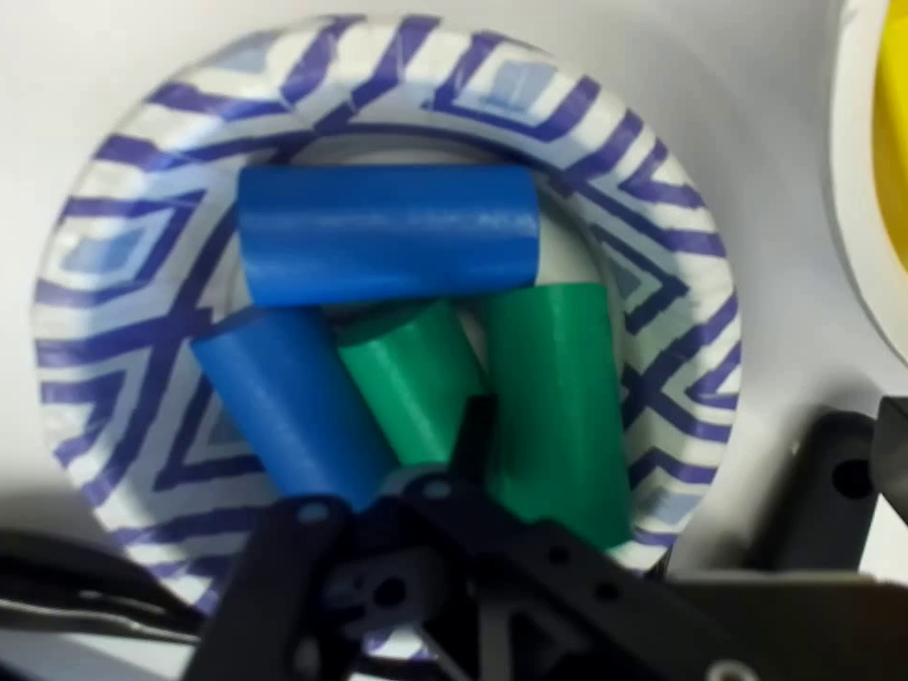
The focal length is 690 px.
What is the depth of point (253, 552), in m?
0.099
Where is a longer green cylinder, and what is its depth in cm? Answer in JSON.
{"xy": [559, 397], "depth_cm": 15.5}
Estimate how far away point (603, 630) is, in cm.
7.8
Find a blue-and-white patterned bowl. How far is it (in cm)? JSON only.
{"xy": [682, 237], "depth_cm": 14.5}
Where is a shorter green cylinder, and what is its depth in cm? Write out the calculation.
Position in the image: (408, 373)
Opposite edges: (369, 406), (473, 351)
Size in the image = √((473 − 369)² + (406 − 351)²) = 118 px
Real size ≈ 2.7 cm
Depth = focal length × real size / size in the image = 690 × 2.7 / 118 = 15.8 cm
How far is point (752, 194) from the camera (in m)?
0.184
